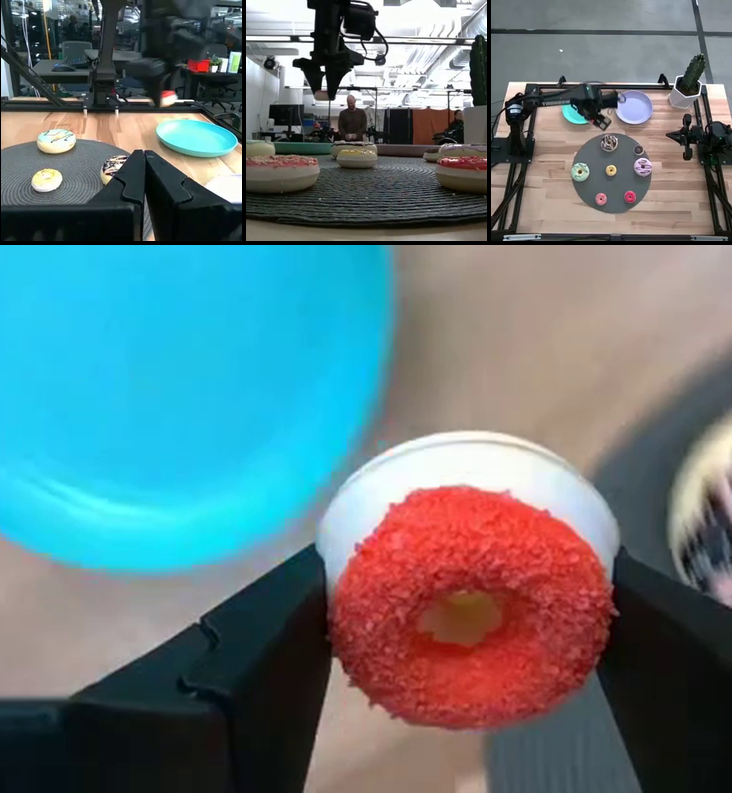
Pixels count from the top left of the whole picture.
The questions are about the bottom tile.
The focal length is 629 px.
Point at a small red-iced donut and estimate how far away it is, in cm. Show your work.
Pixel: (465, 607)
Endpoints: (354, 554), (587, 672)
Size in pixels = sqrt((587 - 354)^2 + (672 - 554)^2) = 261 px
True size ≈ 3.7 cm
Distance from the camera = focal length * true size / size in pixels = 629 * 3.7 / 261 = 8.9 cm
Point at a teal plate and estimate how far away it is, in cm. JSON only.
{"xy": [106, 329], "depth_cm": 22.9}
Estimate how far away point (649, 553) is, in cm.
23.2
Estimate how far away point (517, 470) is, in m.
0.086
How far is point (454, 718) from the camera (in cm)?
9.2
